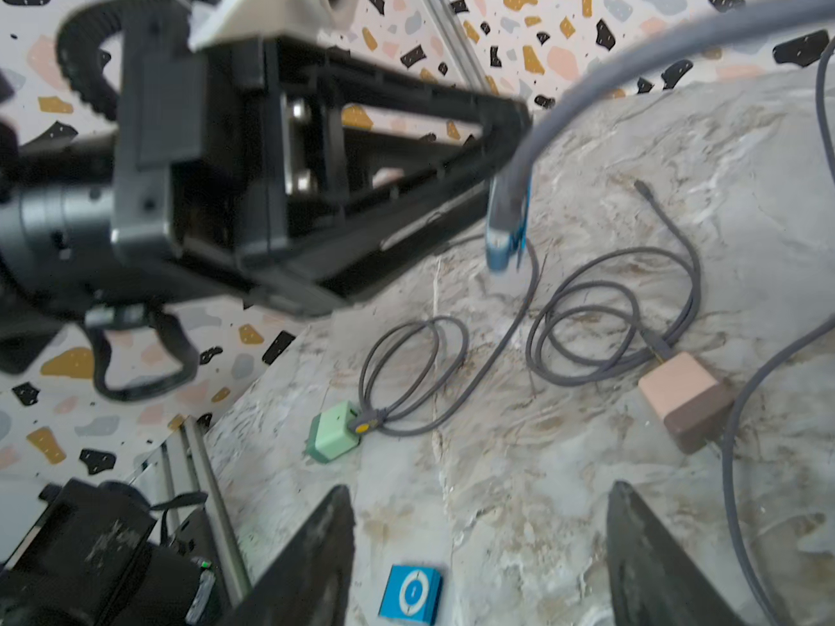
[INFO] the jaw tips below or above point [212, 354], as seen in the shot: Below
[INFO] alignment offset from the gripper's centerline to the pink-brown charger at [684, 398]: 0.12 meters to the right, then 0.10 meters down
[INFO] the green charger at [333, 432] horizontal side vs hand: Left
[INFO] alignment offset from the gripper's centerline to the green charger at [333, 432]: 0.14 meters to the left, then 0.23 meters down
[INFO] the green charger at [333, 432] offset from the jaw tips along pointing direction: 0.23 meters
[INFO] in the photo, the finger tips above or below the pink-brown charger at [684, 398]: Below
